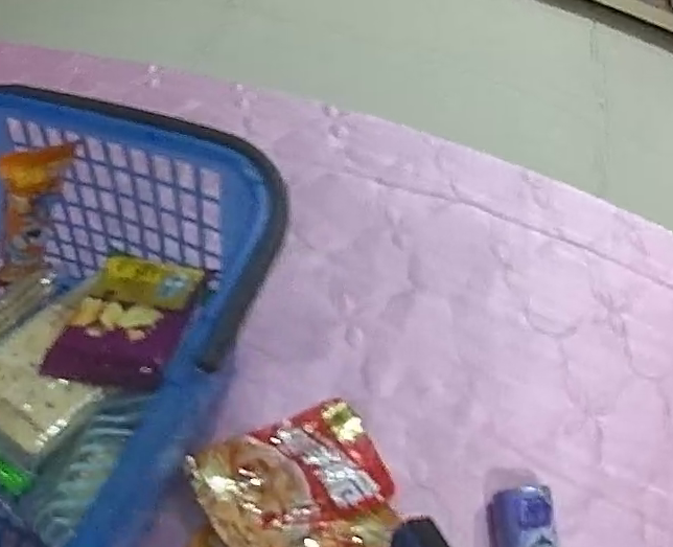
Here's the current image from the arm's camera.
The spot at pixel 445,256 or the spot at pixel 108,326: which one is farther away from the camera?

The spot at pixel 445,256.

Work out how far the pink-covered table near 606,315 is from the camera's viewpoint.

35.7 cm.

Find the distance between the spot at pixel 208,375 and the camera.

18.9 cm.

I want to know how far the spot at pixel 374,261 is from the camera.

36.1 cm.

